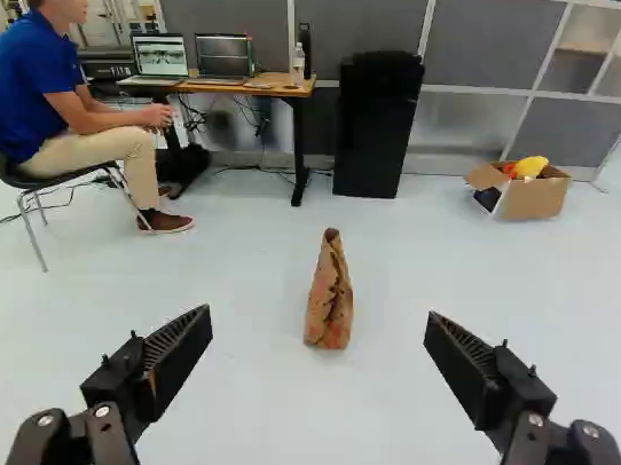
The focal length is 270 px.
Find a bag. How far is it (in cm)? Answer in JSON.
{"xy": [330, 294], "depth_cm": 91.9}
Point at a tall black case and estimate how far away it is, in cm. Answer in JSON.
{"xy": [378, 128], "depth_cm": 165.7}
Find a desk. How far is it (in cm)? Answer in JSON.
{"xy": [274, 86], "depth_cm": 140.5}
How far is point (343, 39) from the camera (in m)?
1.681
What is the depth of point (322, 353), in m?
1.049
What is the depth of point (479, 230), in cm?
167.7
